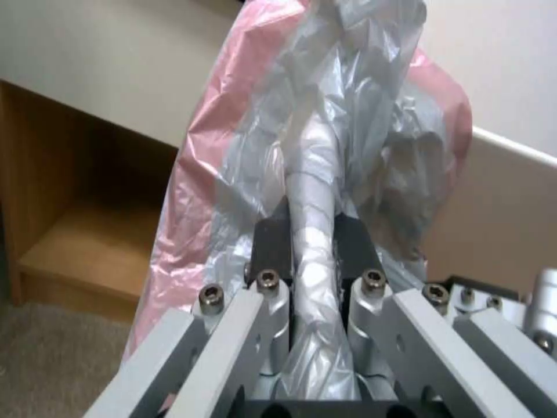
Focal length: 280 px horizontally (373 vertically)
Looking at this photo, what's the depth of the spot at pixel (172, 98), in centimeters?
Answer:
32.9cm
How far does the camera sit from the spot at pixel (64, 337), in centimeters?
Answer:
42.9cm
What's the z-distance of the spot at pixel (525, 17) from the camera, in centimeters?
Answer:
62.9cm
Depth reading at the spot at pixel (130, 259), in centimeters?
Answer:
48.5cm
